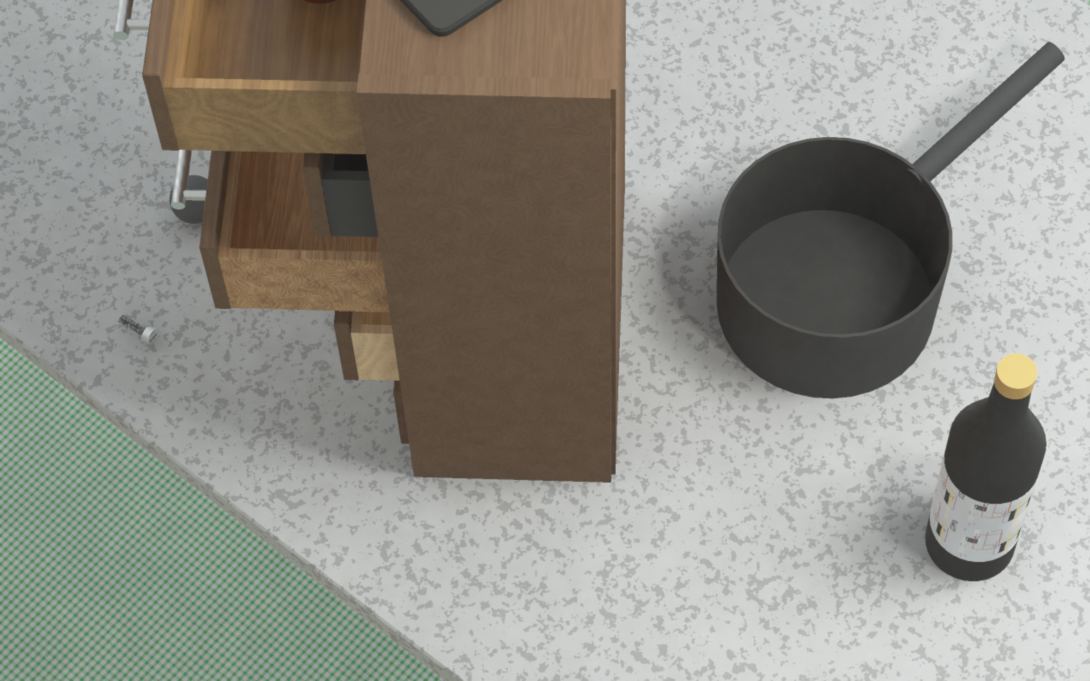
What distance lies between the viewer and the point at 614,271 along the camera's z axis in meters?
1.992

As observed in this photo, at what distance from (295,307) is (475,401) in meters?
0.174

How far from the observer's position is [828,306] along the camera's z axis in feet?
7.758

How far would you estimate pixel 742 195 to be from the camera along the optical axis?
7.641 ft

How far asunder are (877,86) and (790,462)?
0.402 m

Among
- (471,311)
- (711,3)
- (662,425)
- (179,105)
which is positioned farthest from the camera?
(711,3)

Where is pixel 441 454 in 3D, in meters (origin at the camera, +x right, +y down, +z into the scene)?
(-0.087, 0.096, 2.255)

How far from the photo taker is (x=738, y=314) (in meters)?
2.280

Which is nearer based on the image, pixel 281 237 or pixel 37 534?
pixel 281 237

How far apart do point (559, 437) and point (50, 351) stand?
0.479m

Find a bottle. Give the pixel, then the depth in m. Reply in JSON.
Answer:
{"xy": [987, 477], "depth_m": 2.073}

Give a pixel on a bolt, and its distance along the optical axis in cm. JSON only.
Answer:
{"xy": [145, 333], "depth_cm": 235.5}

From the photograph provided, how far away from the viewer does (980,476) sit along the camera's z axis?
207.5 cm

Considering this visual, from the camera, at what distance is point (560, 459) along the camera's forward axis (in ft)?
7.396

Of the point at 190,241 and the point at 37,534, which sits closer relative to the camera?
the point at 190,241

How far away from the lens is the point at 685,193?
7.972 feet

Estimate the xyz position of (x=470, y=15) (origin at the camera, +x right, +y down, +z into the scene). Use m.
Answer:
(-0.050, -0.220, 1.807)

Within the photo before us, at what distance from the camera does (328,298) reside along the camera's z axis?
208.2 centimetres

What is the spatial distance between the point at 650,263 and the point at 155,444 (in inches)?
18.42
